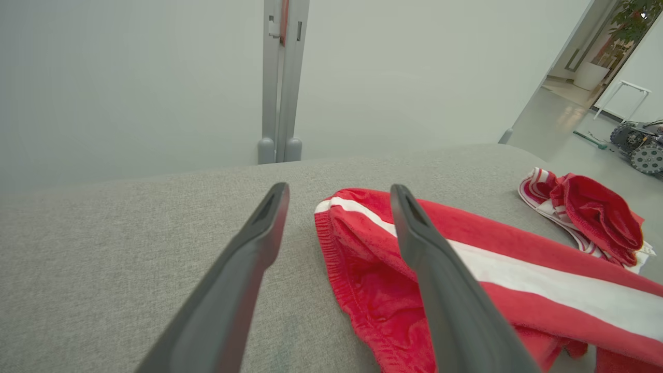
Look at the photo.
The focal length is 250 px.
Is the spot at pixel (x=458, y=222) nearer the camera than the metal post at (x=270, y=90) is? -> Yes.
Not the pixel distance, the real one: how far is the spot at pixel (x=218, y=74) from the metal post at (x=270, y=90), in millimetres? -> 110 mm.
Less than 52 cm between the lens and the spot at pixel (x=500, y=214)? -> Yes.
